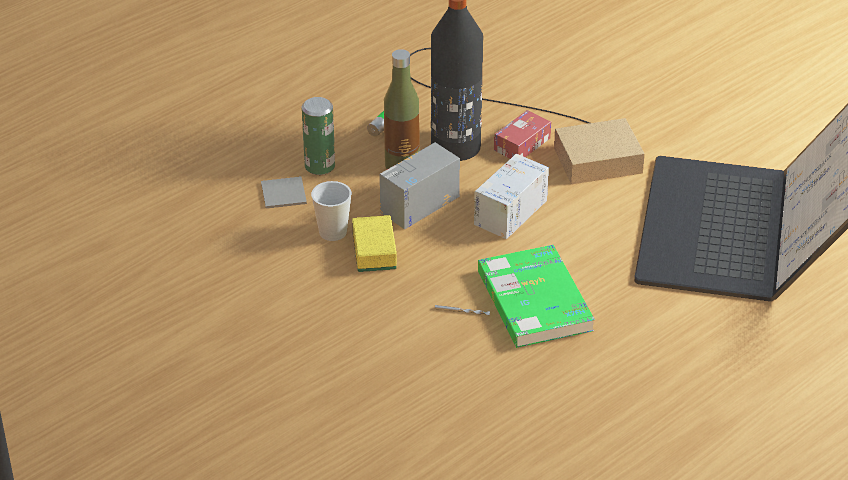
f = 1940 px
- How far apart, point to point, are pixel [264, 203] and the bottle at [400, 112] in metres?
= 0.28
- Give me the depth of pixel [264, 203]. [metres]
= 3.29
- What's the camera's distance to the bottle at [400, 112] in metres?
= 3.26
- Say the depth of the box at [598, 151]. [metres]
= 3.33
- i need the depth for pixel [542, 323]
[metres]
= 3.02
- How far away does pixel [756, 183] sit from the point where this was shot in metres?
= 3.31
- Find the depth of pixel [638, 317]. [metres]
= 3.07
